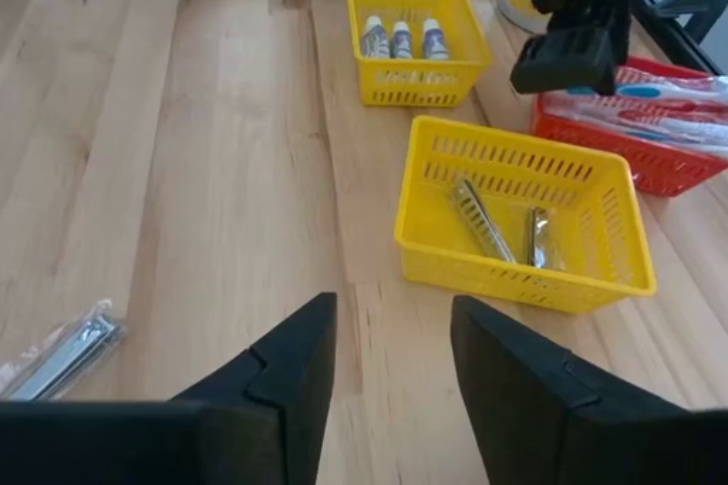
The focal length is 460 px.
- is it lined up with the yellow bin located at <526, 171> within 50 mm or not
- no
- if the hand moves 110 mm straight ahead, does it still fall short of the yellow bin located at <526, 171>
- yes
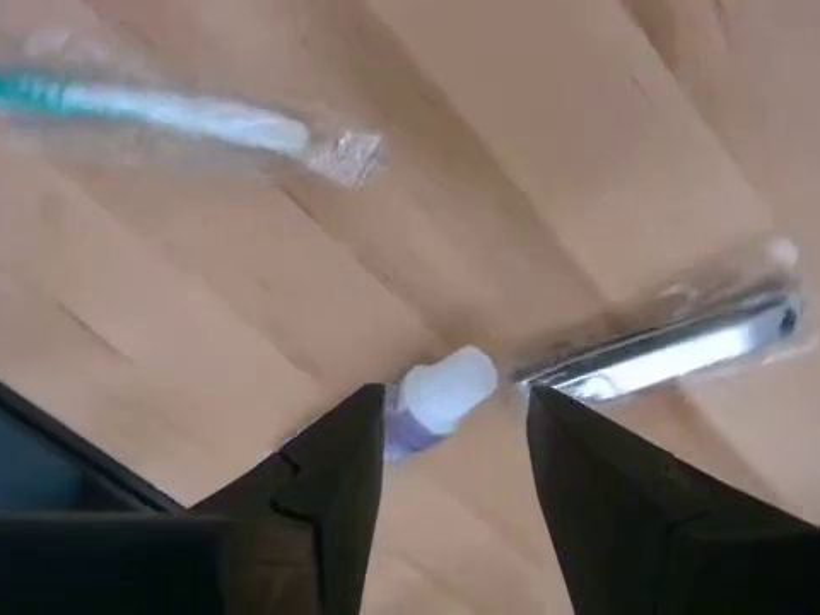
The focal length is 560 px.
- if the hand moves 30 mm straight ahead, does it still fall short of the toothbrush located at <16, 91>
- yes
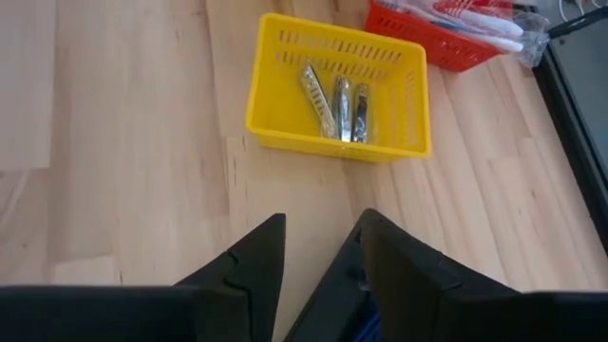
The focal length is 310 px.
- if the hand moves 500 mm straight ahead, does it still fall short of the yellow bin located at <381, 61>
- no
